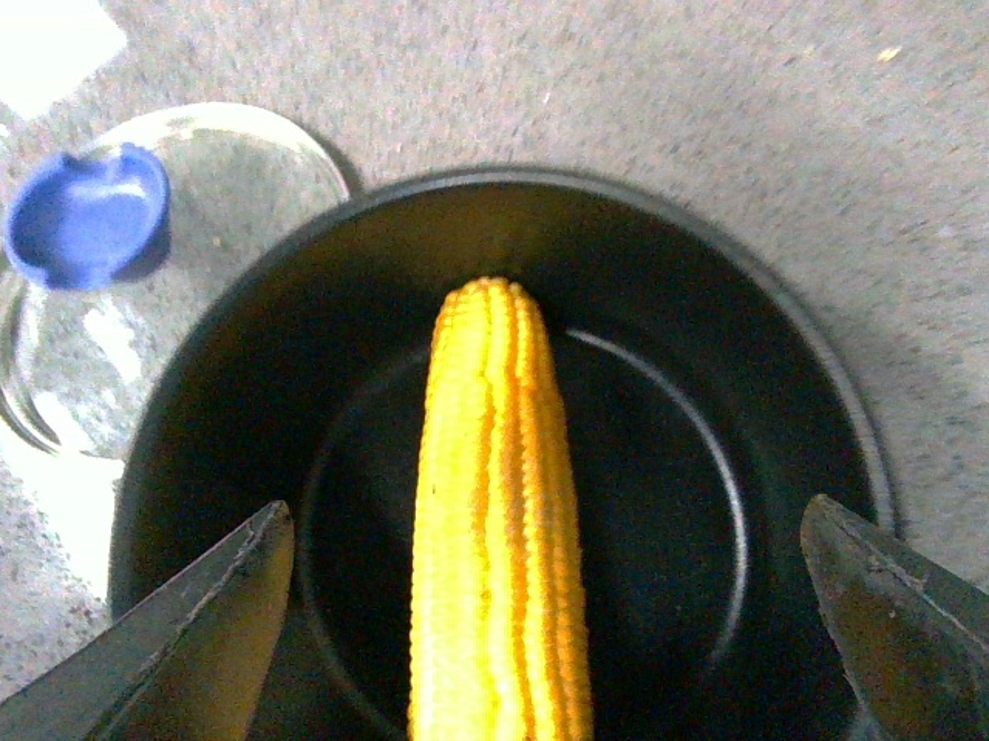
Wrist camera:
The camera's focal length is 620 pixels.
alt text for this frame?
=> A yellow ear of corn in a round black pot, with a clear lid with a blue knob beside it.
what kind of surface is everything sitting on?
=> It's a speckled gray surface.
What lateral offset separates the corn @ column 495, row 511 from the gripper's fingertips?
=> 0.8 centimetres to the left.
the depth at the corn @ column 495, row 511?
=> 16.1 centimetres.
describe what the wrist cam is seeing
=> Looking down between two dark gripper fingers, there's an ear of corn in a black pot, with a clear round lid with a blue handle to the upper left on a gray surface.
